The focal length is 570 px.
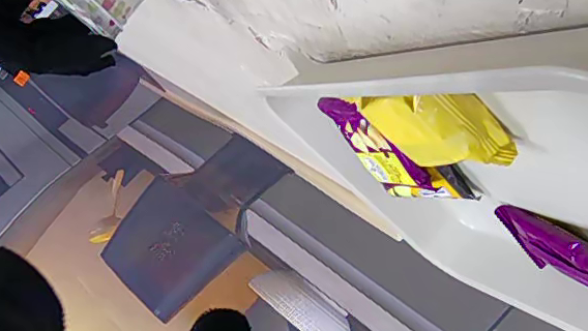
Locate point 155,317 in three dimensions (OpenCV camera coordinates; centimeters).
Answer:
(-16.8, 18.4, 66.4)

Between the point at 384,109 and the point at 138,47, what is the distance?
671 mm

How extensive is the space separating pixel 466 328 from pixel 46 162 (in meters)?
0.706

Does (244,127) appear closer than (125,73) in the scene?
Yes

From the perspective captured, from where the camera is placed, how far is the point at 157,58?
2.745 ft

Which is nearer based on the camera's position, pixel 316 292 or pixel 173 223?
pixel 316 292

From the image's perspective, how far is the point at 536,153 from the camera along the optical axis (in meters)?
0.278

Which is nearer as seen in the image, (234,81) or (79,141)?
(234,81)

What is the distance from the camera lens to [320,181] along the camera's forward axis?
2.236ft

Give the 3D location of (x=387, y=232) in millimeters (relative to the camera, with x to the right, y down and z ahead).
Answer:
(101, 73, 609)

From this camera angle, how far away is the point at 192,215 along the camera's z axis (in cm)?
72.6

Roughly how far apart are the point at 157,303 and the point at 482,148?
1.667 ft

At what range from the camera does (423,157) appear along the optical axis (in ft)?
1.001

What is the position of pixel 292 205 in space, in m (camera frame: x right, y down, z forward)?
(-0.002, 0.049, 0.677)

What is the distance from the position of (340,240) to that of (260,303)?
11.4 centimetres

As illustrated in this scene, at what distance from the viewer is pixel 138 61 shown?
0.965 metres

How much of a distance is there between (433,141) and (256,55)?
0.253 meters

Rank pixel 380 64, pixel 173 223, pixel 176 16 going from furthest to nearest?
pixel 173 223, pixel 176 16, pixel 380 64

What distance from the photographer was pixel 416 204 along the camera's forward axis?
17.02 inches

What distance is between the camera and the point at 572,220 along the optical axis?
0.307 m

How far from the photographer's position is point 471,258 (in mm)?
435

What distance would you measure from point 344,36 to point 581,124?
15.0 cm

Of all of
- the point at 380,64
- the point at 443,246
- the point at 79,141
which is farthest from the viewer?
the point at 79,141
